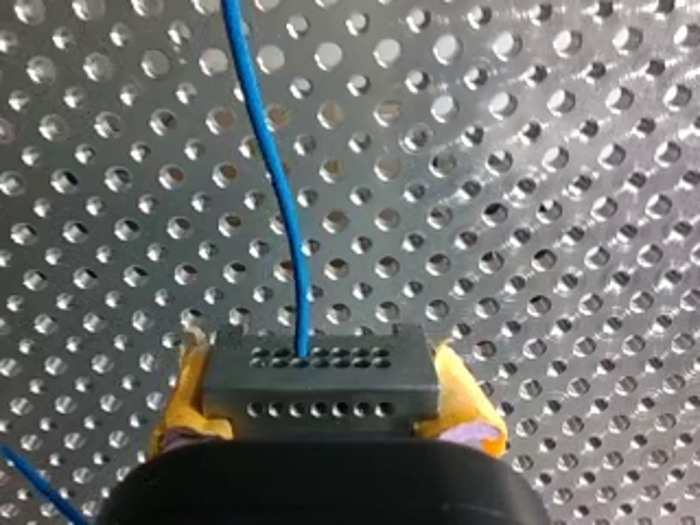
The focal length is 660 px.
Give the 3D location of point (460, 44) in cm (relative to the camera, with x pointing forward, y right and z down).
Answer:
(22.9, 3.7, -7.4)

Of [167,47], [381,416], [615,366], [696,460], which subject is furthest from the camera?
[696,460]

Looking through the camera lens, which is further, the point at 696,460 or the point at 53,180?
the point at 696,460

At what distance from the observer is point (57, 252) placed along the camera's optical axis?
0.835 ft

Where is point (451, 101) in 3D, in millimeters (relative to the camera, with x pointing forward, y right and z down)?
(237, 36, -57)

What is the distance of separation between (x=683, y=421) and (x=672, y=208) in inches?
3.97

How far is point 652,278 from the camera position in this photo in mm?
267

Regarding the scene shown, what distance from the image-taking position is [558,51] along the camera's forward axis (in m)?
0.231

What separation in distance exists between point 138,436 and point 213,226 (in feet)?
0.352

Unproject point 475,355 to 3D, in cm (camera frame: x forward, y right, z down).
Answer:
(27.9, 5.3, 3.9)

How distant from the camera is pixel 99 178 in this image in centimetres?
24.1

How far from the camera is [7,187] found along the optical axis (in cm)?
24.2

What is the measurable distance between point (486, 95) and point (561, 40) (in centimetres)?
2.9

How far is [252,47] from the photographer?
22.5 centimetres

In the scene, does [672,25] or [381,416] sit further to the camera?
[672,25]

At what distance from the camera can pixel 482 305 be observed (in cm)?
27.4

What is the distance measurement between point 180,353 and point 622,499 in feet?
0.702

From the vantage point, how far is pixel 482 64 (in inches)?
9.10

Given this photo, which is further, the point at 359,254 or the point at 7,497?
the point at 7,497

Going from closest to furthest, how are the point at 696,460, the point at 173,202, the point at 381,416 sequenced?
the point at 381,416 < the point at 173,202 < the point at 696,460

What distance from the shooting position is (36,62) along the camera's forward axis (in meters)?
0.224

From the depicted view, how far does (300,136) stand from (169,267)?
0.242 feet

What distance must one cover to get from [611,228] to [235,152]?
0.473ft
